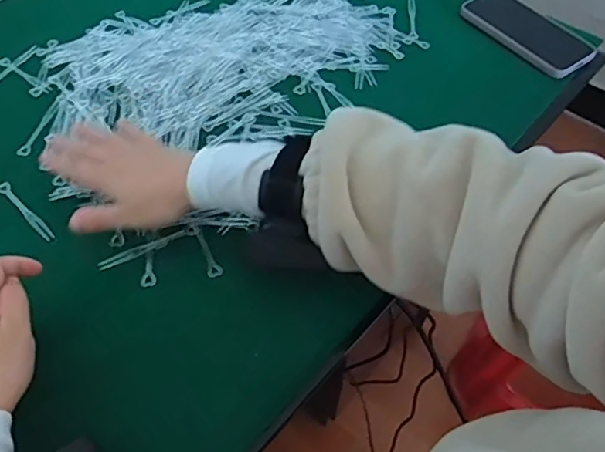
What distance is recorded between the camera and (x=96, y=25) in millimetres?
647

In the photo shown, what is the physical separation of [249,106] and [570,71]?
361 mm

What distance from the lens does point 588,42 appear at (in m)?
0.654

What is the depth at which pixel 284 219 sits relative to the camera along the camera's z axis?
0.425 meters

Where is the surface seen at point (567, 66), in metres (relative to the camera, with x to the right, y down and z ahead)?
(0.295, -0.178, 0.612)

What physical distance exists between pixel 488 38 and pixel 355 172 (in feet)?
1.233

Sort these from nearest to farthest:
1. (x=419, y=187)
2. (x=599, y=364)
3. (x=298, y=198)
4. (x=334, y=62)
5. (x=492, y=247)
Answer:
1. (x=599, y=364)
2. (x=492, y=247)
3. (x=419, y=187)
4. (x=298, y=198)
5. (x=334, y=62)

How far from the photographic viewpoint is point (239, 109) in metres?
0.581

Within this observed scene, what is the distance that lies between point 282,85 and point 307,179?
0.236 m

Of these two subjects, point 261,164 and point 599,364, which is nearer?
point 599,364

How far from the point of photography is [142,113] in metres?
0.570

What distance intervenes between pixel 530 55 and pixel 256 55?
313 mm

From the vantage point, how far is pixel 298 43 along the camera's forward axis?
0.633 metres

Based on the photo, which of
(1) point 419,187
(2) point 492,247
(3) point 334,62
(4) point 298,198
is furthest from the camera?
(3) point 334,62

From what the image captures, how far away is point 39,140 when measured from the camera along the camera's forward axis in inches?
21.60

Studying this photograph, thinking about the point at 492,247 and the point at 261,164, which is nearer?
the point at 492,247

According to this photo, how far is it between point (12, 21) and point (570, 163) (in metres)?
0.630

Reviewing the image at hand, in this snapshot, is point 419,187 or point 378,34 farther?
point 378,34

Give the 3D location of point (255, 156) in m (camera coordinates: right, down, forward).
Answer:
(-0.037, -0.055, 0.436)

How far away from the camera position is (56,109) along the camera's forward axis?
0.570 m

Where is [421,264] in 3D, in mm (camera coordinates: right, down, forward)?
(82, 26, 387)

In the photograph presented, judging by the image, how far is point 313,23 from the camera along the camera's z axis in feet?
2.158

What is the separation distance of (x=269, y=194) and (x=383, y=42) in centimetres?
32.1
